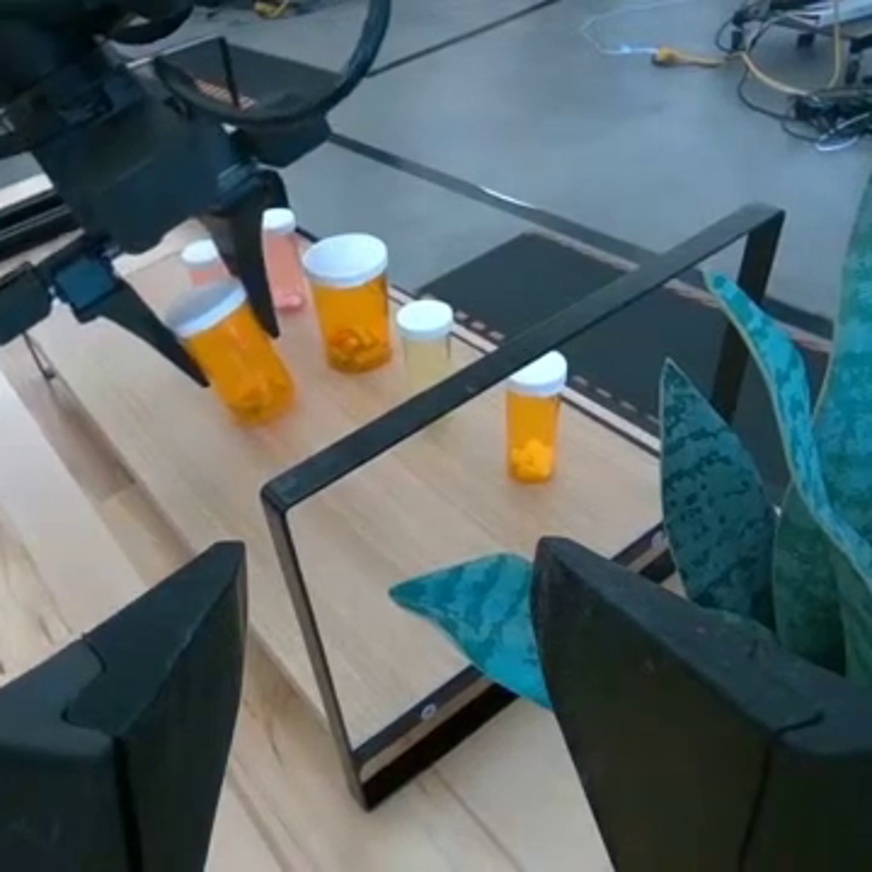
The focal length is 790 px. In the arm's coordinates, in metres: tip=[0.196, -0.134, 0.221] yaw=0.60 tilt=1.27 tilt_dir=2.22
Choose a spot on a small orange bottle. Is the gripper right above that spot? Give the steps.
Small orange bottle: at (534, 420)
Going straight down, the gripper lands: below the image
Gap right in the image ≈ 0.063 m
Gap up in the image ≈ 0.205 m
Image right, in the arm's axes = (cos(yaw), sin(yaw)) = (cos(0.60), sin(0.60)) = (0.825, 0.565)
Image up, in the arm's axes = (-sin(yaw), cos(yaw)) = (-0.565, 0.825)
Move = gap right · image right + gap up · image up = 0.063 · (0.825, 0.565) + 0.205 · (-0.565, 0.825) = (-0.064, 0.205) m
Goal = tip + move = (0.196, -0.134) + (-0.064, 0.205) = (0.132, 0.071) m
Distance to move = √((-0.064)² + 0.205²) = 0.215 m
Lined up (within 0.02 m)? 0.215 ≥ 0.02, so no
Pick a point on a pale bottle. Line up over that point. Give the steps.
Pale bottle: at (425, 335)
Going straight down, the gripper lands: below the image
Gap right in the image ≈ 0.022 m
Gap up in the image ≈ 0.257 m
Image right, in the arm's axes = (cos(yaw), sin(yaw)) = (cos(0.60), sin(0.60)) = (0.825, 0.565)
Image up, in the arm's axes = (-sin(yaw), cos(yaw)) = (-0.565, 0.825)
Move = gap right · image right + gap up · image up = 0.022 · (0.825, 0.565) + 0.257 · (-0.565, 0.825) = (-0.127, 0.224) m
Goal = tip + move = (0.196, -0.134) + (-0.127, 0.224) = (0.069, 0.090) m
Distance to move = √((-0.127)² + 0.224²) = 0.257 m
Already lined up (within 0.02 m)? 0.257 ≥ 0.02, so no
